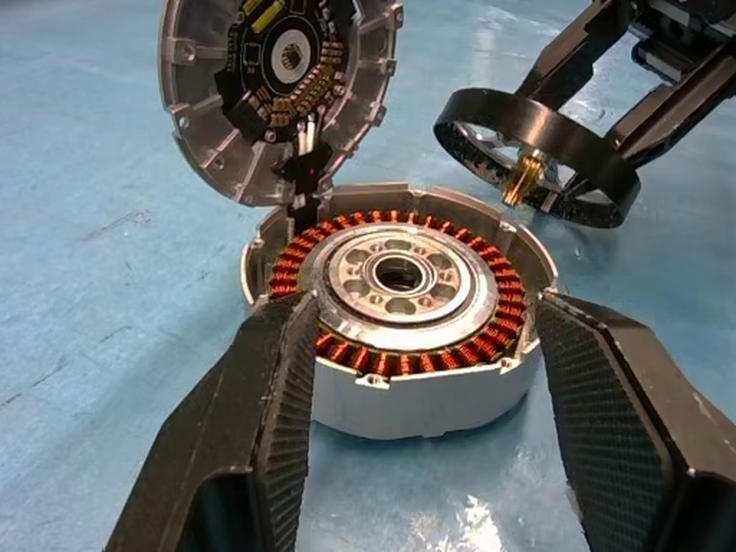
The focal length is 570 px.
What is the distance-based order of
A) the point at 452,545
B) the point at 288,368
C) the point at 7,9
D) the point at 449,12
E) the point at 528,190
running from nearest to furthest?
the point at 288,368 → the point at 452,545 → the point at 528,190 → the point at 7,9 → the point at 449,12

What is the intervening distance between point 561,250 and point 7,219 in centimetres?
22.4

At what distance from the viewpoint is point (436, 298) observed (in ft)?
0.555

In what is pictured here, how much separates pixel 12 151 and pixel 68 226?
0.255 feet

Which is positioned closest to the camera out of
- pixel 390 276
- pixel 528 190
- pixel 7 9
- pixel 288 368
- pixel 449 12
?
pixel 288 368

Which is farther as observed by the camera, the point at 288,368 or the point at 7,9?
the point at 7,9

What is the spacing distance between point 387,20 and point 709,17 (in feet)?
0.374

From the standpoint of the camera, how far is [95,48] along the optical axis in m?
0.382

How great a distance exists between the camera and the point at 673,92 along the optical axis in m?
0.195

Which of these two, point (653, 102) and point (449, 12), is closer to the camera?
point (653, 102)

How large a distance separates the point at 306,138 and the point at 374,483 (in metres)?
0.106

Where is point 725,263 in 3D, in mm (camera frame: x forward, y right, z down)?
(234, 151, -5)

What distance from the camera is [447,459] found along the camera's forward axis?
0.155m

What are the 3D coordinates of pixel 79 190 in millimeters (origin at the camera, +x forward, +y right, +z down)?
(244, -125, -37)

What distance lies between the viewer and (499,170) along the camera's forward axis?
0.245 meters

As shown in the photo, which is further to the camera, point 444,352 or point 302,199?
point 302,199

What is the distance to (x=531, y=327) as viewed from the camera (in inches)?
6.77

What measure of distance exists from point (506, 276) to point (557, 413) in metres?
0.080

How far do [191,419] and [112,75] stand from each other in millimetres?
340

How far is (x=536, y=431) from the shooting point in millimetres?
165

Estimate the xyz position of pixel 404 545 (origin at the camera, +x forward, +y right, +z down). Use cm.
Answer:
(13.6, 0.9, 6.4)

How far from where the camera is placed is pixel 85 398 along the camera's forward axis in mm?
161

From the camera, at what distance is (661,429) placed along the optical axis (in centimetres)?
6.6
